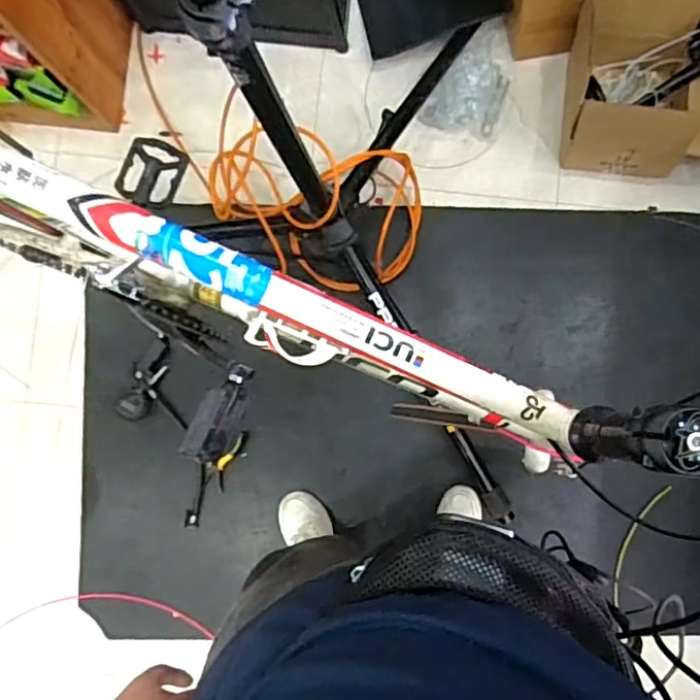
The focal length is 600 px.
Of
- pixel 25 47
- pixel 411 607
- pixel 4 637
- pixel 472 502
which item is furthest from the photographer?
pixel 4 637

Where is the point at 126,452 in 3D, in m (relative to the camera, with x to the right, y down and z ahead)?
(-0.492, 0.253, 1.497)

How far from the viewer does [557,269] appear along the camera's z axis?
148.9 cm

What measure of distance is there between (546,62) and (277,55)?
673 mm

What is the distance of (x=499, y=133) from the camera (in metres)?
1.51

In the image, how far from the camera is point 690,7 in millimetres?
1315

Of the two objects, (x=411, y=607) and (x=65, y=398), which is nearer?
(x=411, y=607)

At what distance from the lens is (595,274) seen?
4.786ft

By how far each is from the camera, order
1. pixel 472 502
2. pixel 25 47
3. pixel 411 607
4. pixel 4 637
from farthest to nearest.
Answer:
pixel 4 637 → pixel 25 47 → pixel 472 502 → pixel 411 607

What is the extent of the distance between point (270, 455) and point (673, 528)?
968 millimetres

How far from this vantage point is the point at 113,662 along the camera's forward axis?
5.838ft

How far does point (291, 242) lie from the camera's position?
154.1 cm

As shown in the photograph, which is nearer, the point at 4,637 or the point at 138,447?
the point at 138,447

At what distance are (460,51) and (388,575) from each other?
1.45m

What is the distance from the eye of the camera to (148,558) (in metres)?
1.46

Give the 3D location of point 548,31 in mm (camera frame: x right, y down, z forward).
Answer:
(476, -719, 1421)

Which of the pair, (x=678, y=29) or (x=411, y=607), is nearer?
(x=411, y=607)

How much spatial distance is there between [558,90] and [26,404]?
161.3 centimetres

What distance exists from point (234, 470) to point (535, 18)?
48.85 inches

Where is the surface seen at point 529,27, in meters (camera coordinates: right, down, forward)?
(0.427, -0.720, 1.414)

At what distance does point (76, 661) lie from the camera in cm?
176.3

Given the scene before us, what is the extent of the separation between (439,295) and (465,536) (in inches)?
45.01

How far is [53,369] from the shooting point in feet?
6.02
